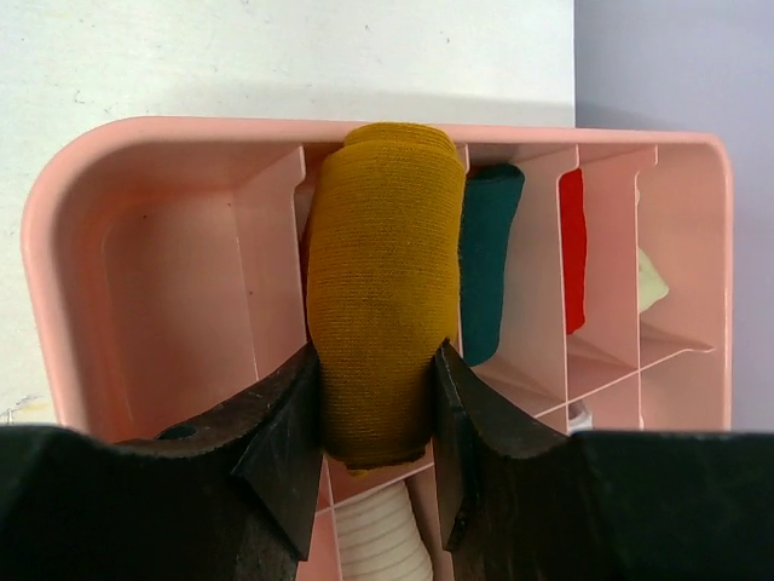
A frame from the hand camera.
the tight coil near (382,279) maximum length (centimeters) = 8.8
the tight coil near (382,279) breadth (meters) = 0.041
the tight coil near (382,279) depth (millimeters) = 119
